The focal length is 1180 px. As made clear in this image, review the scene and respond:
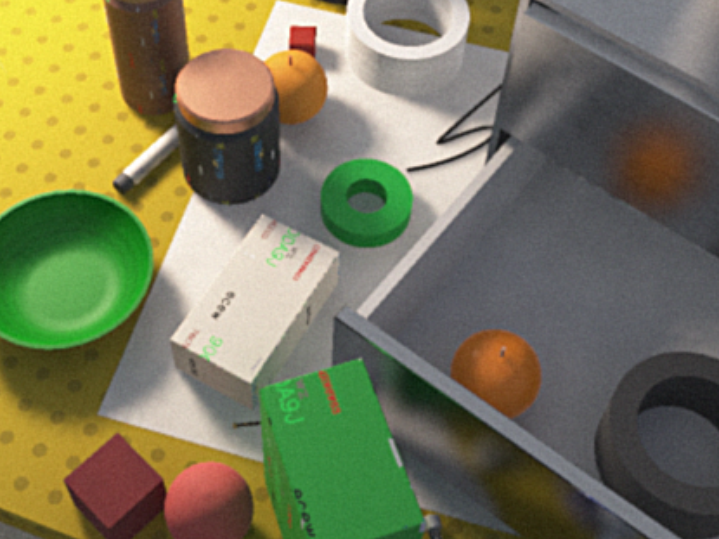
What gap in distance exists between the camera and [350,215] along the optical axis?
0.89m

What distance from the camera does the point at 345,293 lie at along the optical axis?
2.881 feet

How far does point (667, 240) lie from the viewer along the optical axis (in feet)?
2.96

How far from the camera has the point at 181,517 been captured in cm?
73.7

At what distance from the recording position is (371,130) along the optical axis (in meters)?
0.96

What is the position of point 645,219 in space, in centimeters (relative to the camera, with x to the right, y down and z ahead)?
(22.0, -3.9, 91.3)

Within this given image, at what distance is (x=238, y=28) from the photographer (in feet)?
3.31

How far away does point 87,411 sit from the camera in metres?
0.82

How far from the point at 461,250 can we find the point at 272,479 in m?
0.23

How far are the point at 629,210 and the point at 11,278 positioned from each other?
18.57 inches

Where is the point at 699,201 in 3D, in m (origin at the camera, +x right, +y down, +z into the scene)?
(0.208, -0.042, 0.726)

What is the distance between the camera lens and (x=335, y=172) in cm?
91.1

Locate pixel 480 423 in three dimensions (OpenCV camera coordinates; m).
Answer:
(0.071, 0.090, 0.703)

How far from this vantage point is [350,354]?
0.75 m
